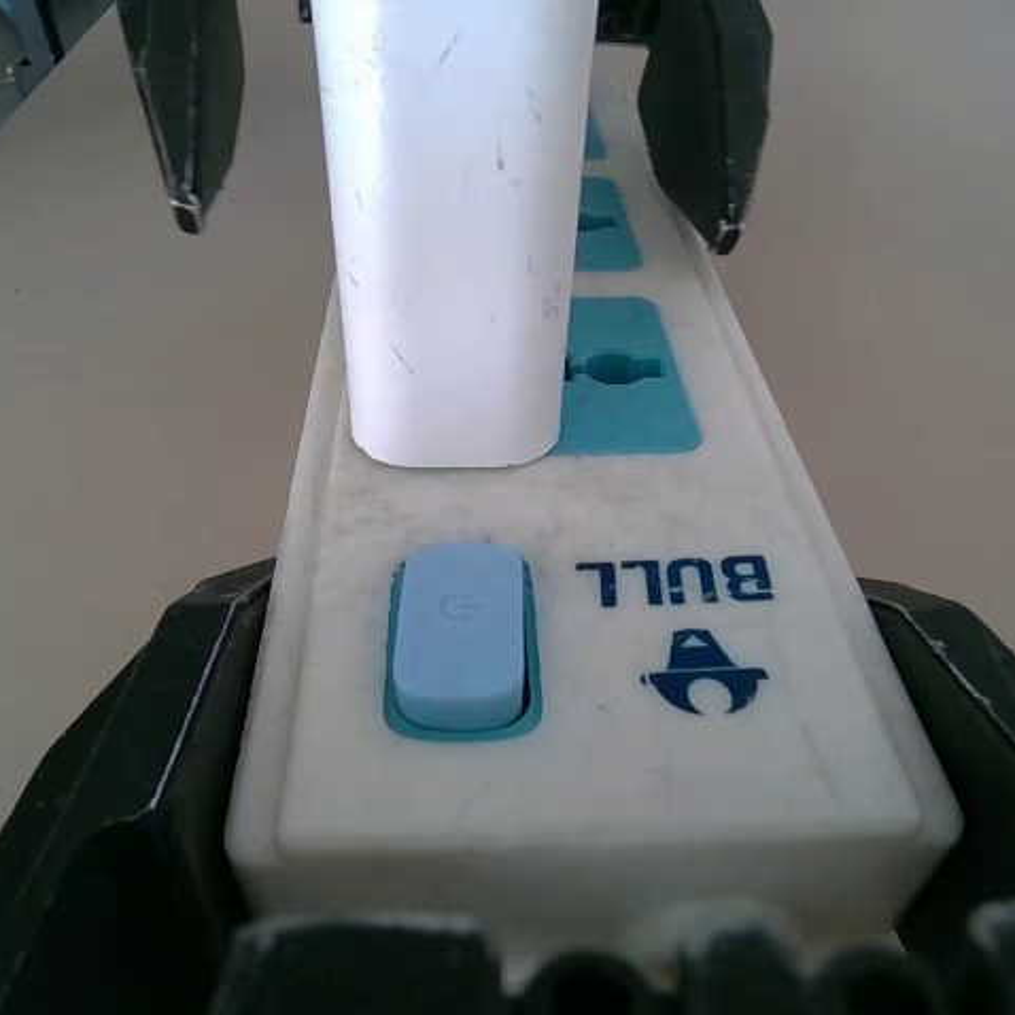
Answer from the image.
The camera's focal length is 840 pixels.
Where is the power strip located with respect to the camera? Answer as x, y, z in centimeters, with axes x right, y down, z forward.
1.4, 2.2, 6.5
What is the position of the pale blue switch in centimeters, measured from the camera along the axes x right, y down, z forward?
-0.2, 1.4, 6.7
